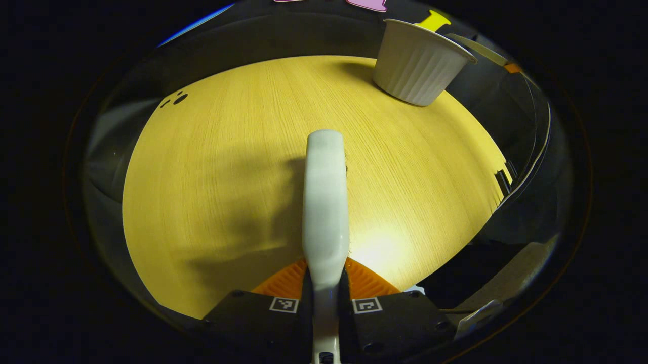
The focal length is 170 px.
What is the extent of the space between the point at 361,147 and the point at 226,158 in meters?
0.192

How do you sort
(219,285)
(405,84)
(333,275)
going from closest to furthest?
(333,275) → (219,285) → (405,84)

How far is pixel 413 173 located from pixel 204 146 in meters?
0.325

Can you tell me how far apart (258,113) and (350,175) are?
0.190 m

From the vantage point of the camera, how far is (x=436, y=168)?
223 millimetres

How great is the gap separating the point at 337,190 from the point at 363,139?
145 millimetres

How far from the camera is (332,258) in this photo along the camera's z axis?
99 millimetres

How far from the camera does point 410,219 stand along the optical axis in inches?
7.28

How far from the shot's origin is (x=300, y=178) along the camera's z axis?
194 millimetres

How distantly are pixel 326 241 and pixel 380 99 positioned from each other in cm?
32.4

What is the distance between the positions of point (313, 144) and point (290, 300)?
12.9 centimetres

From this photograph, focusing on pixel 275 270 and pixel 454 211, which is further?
pixel 454 211

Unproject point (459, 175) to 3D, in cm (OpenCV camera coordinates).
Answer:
(25.8, -2.2, 22.6)

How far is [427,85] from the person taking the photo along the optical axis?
0.213 m

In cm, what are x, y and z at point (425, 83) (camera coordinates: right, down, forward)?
(20.3, -23.2, 21.1)

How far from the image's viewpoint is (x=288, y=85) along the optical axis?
0.885ft

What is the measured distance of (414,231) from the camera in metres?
0.179

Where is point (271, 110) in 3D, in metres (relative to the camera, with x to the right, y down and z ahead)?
(-0.088, -0.142, 0.234)

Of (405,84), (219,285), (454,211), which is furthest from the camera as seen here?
(405,84)

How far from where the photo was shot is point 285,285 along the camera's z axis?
0.086 meters

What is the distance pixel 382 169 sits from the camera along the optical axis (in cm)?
20.9
